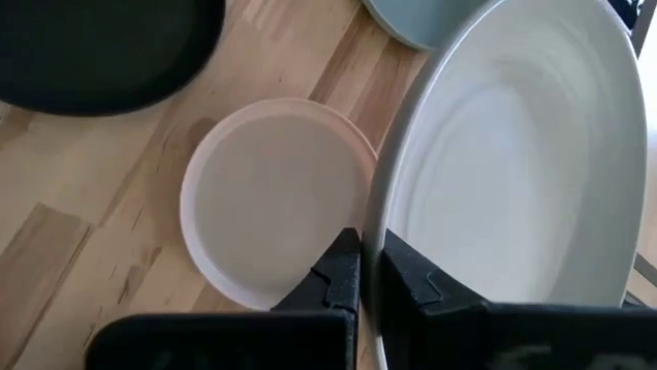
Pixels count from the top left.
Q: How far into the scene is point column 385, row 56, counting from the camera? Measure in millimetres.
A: 353 mm
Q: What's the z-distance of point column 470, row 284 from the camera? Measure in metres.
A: 0.149 m
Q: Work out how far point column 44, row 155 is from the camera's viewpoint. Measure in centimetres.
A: 23.9 cm
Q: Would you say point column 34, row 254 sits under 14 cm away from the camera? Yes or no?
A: no
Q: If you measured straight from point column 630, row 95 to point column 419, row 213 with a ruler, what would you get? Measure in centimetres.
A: 13.6 cm
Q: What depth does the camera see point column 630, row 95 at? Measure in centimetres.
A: 16.5 cm
